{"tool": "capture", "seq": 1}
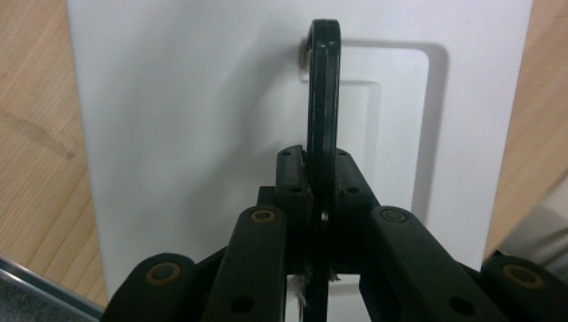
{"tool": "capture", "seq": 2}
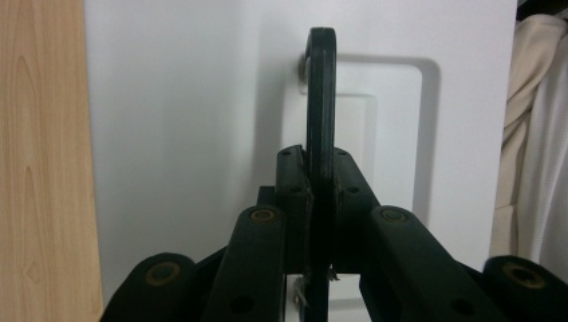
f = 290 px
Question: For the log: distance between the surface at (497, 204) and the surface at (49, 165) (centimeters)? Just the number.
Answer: 46.6

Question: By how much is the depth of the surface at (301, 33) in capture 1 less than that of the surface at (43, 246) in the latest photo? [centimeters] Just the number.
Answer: 14.7

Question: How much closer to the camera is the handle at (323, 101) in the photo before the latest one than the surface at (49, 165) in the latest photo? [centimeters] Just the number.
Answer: 19.3

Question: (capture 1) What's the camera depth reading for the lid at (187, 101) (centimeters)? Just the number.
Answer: 13.7

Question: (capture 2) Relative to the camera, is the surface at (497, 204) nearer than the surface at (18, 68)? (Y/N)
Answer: N

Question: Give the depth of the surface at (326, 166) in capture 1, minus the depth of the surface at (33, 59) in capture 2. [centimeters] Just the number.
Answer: -17.9

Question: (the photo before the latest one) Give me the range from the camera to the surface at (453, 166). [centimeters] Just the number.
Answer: 16.3

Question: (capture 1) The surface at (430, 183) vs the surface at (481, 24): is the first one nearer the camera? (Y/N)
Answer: N

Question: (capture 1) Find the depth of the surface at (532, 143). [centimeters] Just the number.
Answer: 18.7

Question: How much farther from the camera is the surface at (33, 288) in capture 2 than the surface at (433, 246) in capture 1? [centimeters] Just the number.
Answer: 22.0

